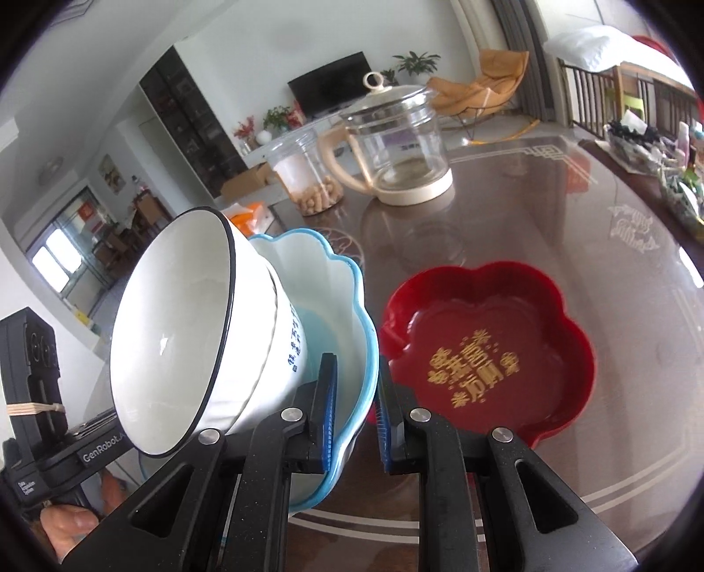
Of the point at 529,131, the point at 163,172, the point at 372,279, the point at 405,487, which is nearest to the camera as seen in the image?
the point at 405,487

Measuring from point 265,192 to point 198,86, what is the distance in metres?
1.660

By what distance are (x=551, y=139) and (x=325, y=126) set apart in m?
2.550

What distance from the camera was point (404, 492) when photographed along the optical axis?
164 mm

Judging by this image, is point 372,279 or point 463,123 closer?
point 372,279

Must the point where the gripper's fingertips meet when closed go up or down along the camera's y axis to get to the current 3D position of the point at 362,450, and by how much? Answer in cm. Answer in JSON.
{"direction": "down", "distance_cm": 9.7}

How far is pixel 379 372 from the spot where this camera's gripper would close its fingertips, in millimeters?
33

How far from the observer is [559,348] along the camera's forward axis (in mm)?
156

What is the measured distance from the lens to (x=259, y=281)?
0.091 m

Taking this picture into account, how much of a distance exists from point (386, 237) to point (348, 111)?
20.9 cm

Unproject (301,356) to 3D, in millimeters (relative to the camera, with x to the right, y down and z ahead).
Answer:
(-19, 27, 109)

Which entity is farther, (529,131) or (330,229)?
(529,131)

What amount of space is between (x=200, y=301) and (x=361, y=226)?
33.9cm

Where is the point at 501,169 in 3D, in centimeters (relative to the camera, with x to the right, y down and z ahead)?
(27.2, -21.6, 39.1)

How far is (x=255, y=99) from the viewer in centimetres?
236.5

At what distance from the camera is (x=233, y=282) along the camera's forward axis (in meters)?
0.077

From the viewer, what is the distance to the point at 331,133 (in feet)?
1.283

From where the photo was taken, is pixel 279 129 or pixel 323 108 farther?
pixel 279 129

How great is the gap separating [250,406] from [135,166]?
5.042 m

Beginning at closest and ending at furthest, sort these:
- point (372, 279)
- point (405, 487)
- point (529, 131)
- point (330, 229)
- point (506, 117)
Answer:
point (405, 487), point (372, 279), point (330, 229), point (529, 131), point (506, 117)

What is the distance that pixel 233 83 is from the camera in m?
2.210

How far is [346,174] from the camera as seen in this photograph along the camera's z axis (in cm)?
45.0

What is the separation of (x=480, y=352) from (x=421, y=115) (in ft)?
1.077

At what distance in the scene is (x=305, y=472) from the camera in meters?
0.064

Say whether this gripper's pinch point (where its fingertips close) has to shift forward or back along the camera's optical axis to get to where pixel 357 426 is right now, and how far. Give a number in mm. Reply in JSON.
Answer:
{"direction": "back", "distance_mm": 49}

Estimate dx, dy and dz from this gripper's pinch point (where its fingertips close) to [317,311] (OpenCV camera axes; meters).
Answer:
(-0.019, -0.025, 0.025)

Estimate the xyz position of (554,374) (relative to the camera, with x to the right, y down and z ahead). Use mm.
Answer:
(154, 62, 154)
